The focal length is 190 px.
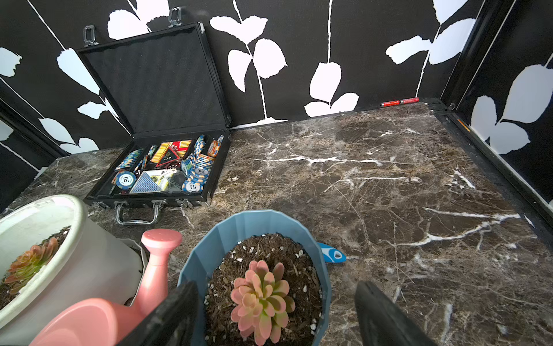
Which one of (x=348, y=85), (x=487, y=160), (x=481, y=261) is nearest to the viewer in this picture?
(x=481, y=261)

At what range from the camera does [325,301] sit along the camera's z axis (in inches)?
6.40

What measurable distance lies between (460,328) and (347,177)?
0.756 feet

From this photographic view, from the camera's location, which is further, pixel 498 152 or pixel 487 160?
pixel 498 152

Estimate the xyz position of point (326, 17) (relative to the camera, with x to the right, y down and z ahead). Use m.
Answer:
(0.104, -0.294, 0.380)

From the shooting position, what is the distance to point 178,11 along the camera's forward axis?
0.360 metres

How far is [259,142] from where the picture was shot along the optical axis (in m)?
0.478

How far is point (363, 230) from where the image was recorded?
302 millimetres

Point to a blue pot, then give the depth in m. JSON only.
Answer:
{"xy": [197, 260], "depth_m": 0.195}

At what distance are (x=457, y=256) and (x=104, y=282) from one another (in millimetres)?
470

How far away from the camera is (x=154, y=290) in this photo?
7.75 inches

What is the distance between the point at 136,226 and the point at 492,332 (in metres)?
0.549

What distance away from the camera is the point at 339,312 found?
245 mm

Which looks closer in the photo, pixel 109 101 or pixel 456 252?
pixel 456 252

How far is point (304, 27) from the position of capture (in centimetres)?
39.2

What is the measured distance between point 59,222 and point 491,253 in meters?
0.588

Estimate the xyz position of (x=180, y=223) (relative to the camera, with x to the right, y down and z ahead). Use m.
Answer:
(-0.180, 0.083, 0.375)

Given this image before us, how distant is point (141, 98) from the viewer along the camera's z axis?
0.470 metres
